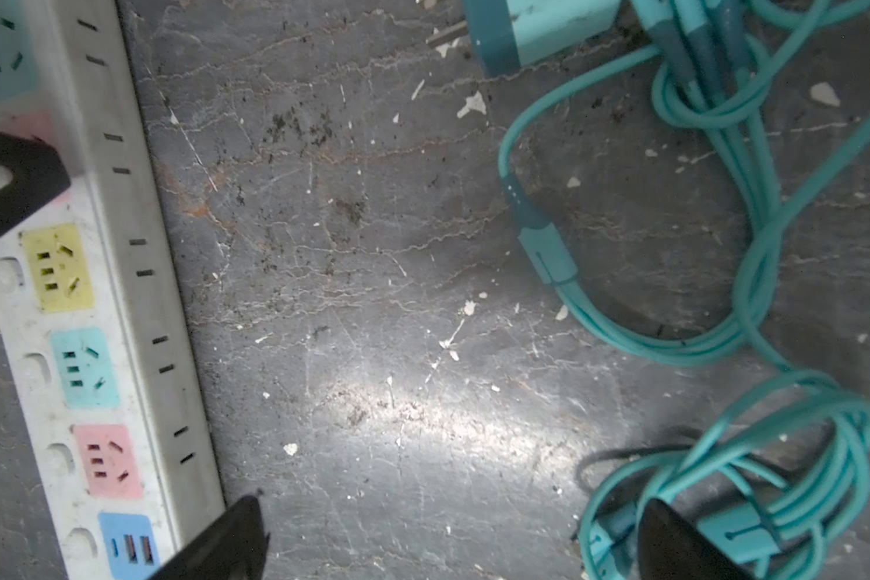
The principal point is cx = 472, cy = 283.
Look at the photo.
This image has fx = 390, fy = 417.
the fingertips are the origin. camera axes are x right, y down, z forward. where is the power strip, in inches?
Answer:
[-6.7, -1.8, 3.2]
